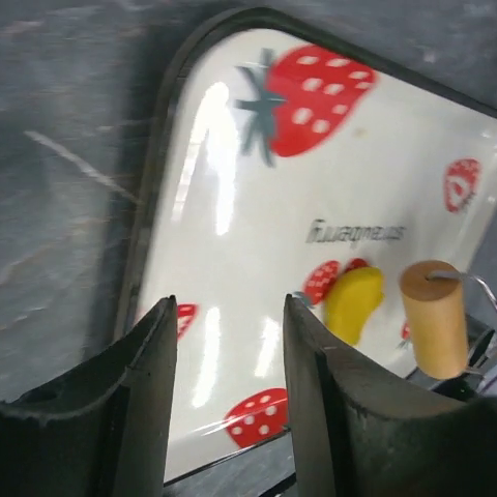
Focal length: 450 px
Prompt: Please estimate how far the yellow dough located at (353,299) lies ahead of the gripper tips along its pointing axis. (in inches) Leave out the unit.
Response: 3.8

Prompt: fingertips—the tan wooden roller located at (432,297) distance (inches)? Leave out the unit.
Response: 7.9

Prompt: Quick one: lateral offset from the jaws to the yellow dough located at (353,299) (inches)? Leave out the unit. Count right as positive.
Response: +3.4

